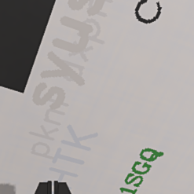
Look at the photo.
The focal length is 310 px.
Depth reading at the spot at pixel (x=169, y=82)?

14.7 cm

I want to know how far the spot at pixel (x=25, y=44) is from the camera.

12.8 cm

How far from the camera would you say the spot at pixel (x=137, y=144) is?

15.8 cm

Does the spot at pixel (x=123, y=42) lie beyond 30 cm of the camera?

No

